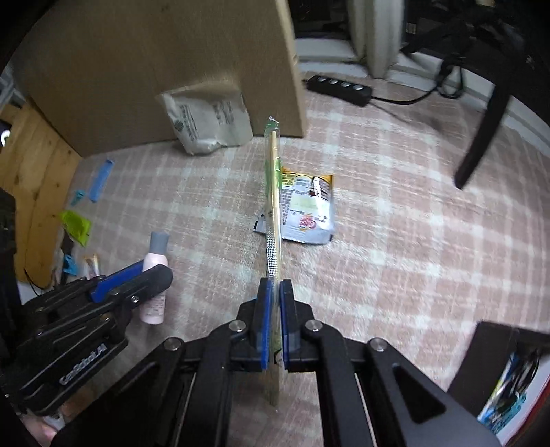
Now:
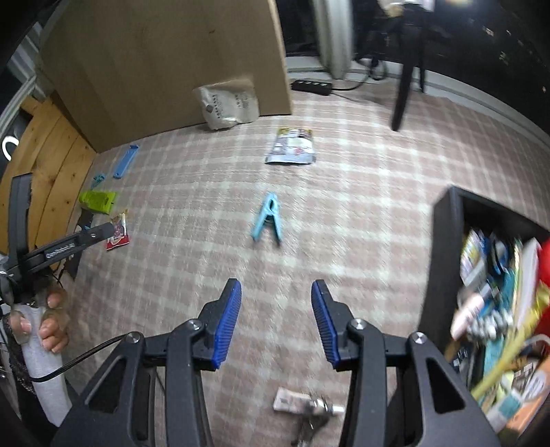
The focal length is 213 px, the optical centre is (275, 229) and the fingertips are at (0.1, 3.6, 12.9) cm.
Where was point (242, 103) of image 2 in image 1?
[225, 117]
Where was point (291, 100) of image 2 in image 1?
[304, 112]
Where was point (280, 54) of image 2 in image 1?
[286, 46]
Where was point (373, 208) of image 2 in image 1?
[402, 332]
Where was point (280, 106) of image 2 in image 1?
[286, 123]
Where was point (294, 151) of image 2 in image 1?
[300, 221]
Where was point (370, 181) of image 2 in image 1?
[410, 285]
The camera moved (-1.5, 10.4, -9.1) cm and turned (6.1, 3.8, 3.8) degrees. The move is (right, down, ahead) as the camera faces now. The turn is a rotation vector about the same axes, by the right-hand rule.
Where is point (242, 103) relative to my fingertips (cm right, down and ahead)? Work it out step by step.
In image 1: (225, 117)
Lens distortion: too large to triangulate
Depth ≈ 26.8 cm
Right of the camera ≈ -4.8 cm
Down from the camera ≈ -18.4 cm
From the fingertips = (right, down, depth) - fingertips = (-4.8, -18.4, 26.8) - (0.1, 3.6, 12.9) = (-4.9, -22.0, 13.9) cm
Would the fingertips close on that exact spot? no
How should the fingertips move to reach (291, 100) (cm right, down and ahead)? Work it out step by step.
In image 1: (304, 112)
Lens distortion: too large to triangulate
Depth ≈ 26.5 cm
Right of the camera ≈ 2.3 cm
Down from the camera ≈ -18.6 cm
From the fingertips = (right, down, depth) - fingertips = (2.3, -18.6, 26.5) - (0.1, 3.6, 12.9) = (2.2, -22.2, 13.6) cm
Would the fingertips close on that exact spot? no
